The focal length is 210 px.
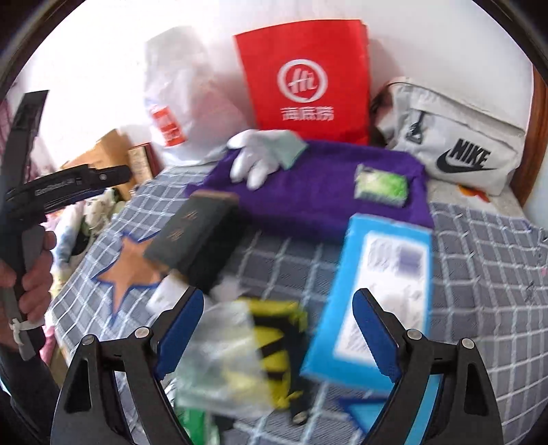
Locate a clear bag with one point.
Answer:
(224,359)

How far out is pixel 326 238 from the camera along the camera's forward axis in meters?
0.248

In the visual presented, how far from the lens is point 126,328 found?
0.688 ft

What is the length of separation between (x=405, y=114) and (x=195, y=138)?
409 millimetres

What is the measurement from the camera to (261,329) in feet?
0.589

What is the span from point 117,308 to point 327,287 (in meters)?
0.298

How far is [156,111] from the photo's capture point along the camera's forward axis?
0.333 metres

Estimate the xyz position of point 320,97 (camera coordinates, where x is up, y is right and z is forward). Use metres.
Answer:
(0.239, 0.074, 0.310)

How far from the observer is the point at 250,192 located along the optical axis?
1.121 ft

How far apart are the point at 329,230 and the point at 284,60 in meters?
0.302

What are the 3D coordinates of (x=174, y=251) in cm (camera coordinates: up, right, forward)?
(-2.0, -11.1, 20.6)

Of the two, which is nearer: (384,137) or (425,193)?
(425,193)

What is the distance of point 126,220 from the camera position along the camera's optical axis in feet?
1.216

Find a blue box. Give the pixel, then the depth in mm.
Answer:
[380,291], 148 mm

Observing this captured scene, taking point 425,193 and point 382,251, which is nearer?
point 382,251

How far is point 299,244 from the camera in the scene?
0.263m

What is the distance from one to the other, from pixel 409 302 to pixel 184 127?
44.6 centimetres

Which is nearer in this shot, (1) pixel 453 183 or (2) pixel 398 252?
(2) pixel 398 252

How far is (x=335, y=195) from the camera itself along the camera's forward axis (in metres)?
0.309
